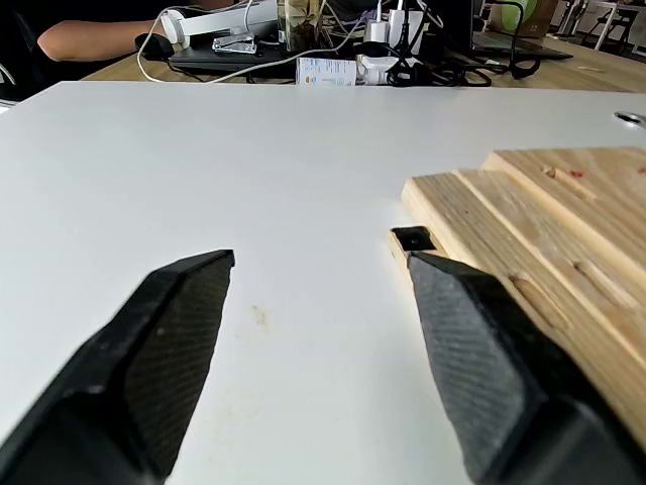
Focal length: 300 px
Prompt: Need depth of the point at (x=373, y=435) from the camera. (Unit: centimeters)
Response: Roughly 10.8 centimeters

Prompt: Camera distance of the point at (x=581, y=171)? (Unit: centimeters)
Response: Roughly 21.0 centimeters

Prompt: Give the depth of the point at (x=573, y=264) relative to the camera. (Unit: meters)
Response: Roughly 0.149 meters

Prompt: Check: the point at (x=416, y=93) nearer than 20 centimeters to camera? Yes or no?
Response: No

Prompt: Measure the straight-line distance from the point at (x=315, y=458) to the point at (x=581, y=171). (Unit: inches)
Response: Roughly 9.6 inches

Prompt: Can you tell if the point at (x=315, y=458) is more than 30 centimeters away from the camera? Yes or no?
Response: No

